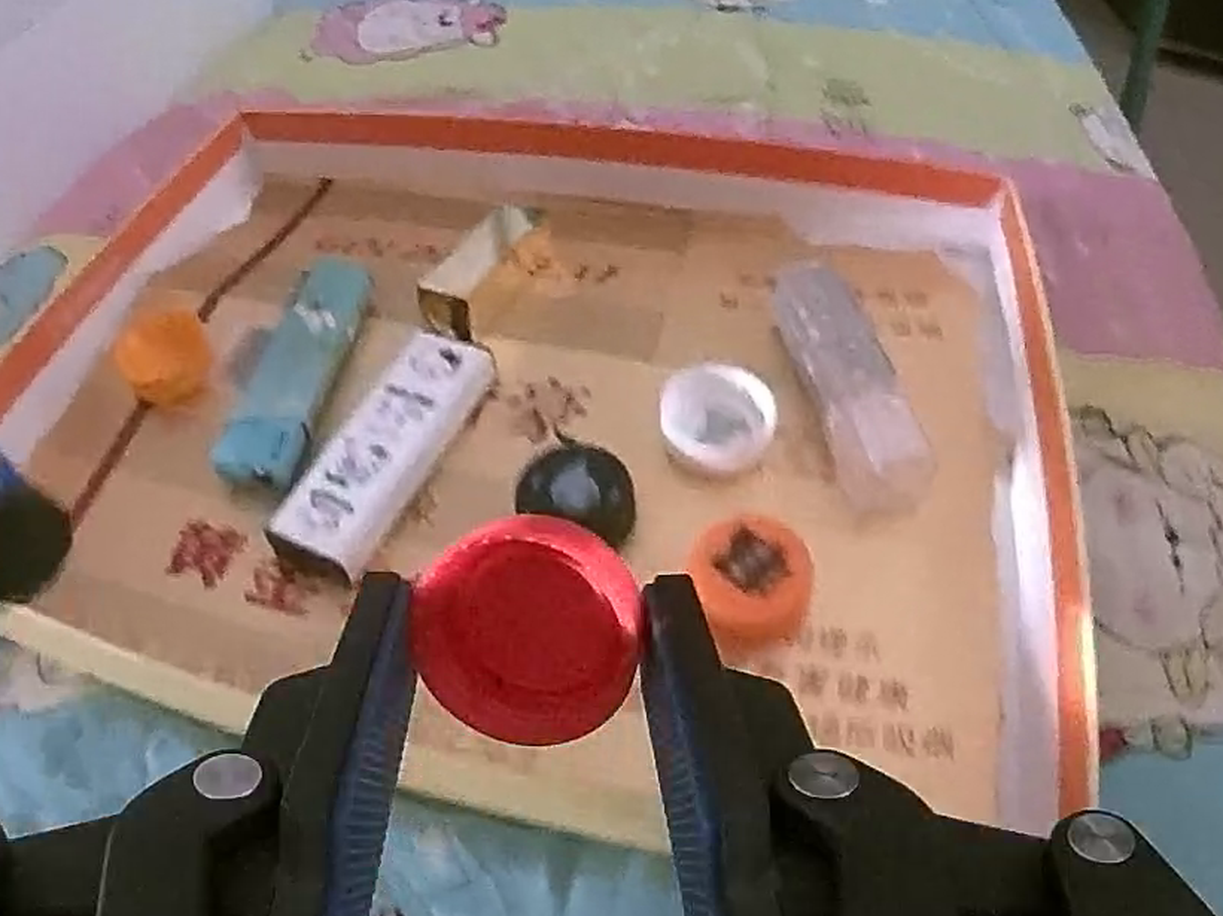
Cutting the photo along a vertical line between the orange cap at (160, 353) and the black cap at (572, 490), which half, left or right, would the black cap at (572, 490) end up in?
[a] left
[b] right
[b]
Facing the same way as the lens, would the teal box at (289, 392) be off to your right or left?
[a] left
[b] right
[a]
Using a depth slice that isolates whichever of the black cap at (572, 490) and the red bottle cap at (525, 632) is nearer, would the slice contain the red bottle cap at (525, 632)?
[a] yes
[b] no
[a]
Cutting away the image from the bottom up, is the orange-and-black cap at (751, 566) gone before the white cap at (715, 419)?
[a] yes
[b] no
[a]
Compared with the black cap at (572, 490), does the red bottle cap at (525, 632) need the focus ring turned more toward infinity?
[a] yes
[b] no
[b]
